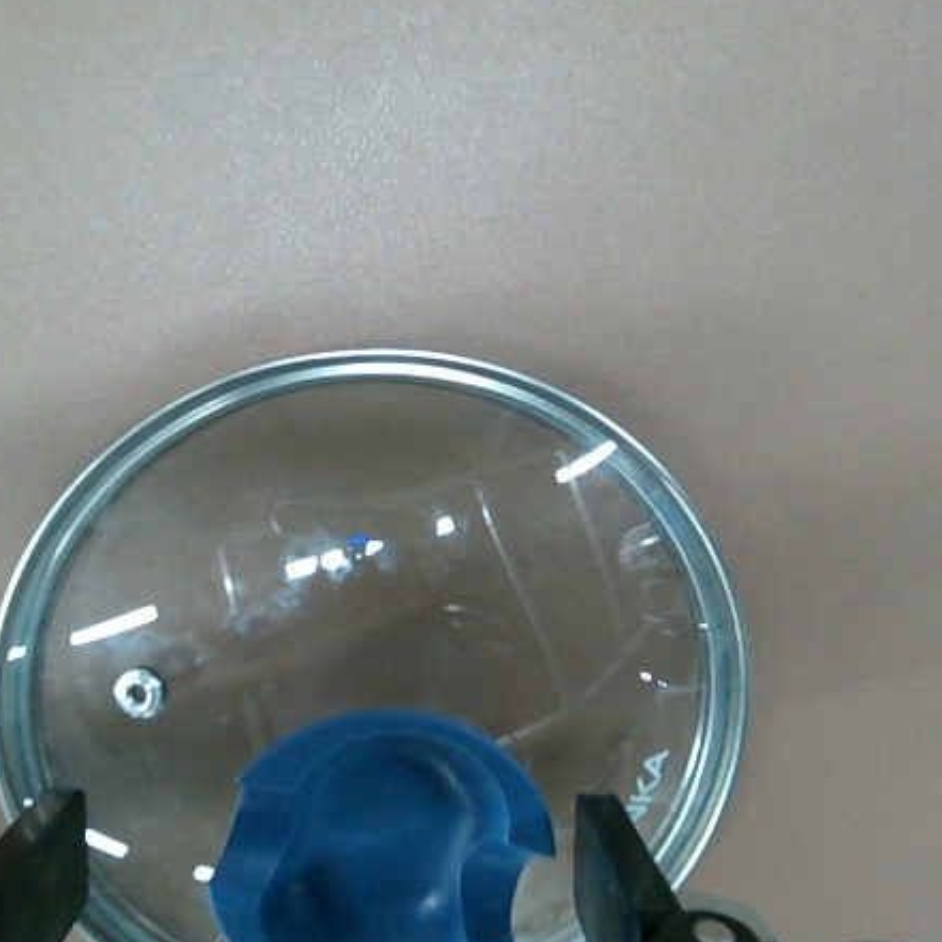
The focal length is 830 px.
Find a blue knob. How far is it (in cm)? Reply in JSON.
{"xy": [394, 861], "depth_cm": 14.5}
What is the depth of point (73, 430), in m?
0.18
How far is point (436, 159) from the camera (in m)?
0.17
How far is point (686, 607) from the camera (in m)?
0.19
